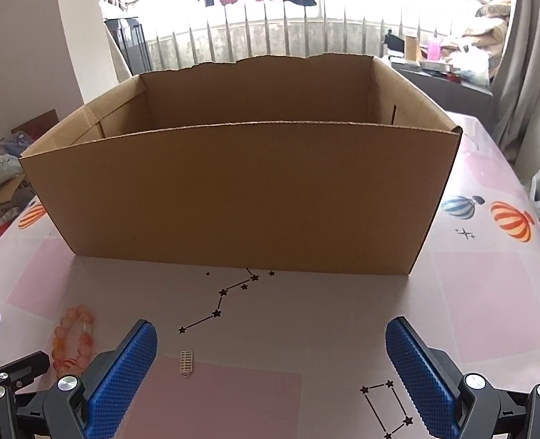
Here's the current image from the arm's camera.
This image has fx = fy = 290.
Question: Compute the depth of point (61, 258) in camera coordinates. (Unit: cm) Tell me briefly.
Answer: Point (61, 258) sits about 23.2 cm away.

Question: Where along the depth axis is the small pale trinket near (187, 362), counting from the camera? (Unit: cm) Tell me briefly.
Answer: 15.3 cm from the camera.

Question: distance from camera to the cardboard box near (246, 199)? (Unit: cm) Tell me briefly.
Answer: 15.8 cm or so.

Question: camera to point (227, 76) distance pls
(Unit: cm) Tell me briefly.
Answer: Maybe 30.8 cm.

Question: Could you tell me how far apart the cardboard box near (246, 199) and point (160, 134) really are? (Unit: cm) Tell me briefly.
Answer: About 5.9 cm.

